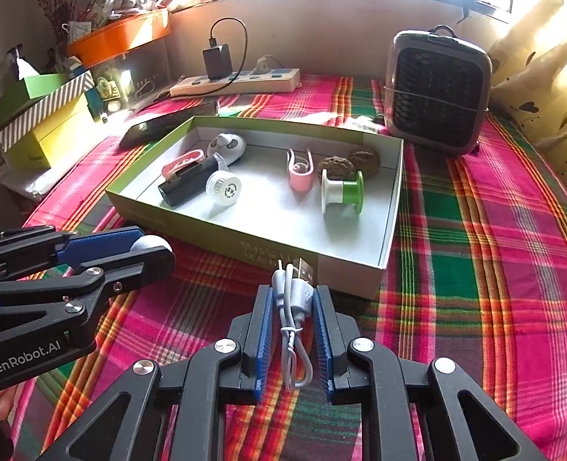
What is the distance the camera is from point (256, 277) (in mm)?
178

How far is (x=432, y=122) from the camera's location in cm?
23.9

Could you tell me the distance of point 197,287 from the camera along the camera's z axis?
177mm

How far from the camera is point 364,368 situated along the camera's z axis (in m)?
0.072

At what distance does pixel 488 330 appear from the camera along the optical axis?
0.427ft

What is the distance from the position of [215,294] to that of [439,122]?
0.268m

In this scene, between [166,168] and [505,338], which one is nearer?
[505,338]

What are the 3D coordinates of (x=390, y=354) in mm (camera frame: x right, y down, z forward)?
(33, 39, 73)

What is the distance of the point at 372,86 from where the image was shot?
42.2 centimetres

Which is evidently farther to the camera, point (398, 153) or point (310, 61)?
point (310, 61)

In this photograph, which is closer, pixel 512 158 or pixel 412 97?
pixel 412 97

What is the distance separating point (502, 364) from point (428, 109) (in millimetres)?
243

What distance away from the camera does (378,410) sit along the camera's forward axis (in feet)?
0.169

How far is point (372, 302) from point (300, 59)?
1.753 feet

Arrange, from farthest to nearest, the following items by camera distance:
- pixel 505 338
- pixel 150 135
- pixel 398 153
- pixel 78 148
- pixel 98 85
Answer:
pixel 98 85
pixel 78 148
pixel 150 135
pixel 398 153
pixel 505 338

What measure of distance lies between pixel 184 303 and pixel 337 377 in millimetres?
130

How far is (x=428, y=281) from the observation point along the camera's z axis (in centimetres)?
16.2

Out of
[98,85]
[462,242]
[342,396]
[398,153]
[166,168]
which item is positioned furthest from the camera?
[98,85]

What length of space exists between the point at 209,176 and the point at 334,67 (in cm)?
42.2

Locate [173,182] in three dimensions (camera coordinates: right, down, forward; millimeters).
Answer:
(-99, -43, 226)

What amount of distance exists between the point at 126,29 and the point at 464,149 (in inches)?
25.08

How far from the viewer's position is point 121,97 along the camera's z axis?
1.613 ft

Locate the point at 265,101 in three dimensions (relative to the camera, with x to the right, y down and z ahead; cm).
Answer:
(-3.0, -20.3, 39.2)
